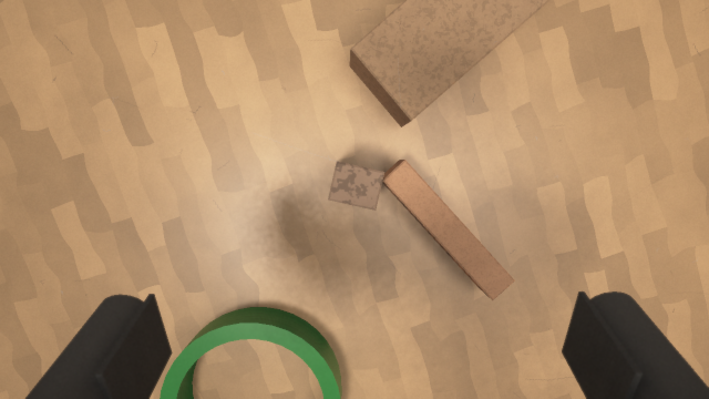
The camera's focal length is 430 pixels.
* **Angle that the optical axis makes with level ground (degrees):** 85
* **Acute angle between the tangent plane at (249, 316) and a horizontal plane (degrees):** 90
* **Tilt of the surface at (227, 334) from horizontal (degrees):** 0
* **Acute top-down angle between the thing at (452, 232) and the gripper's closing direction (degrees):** 48
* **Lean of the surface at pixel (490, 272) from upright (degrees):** 90
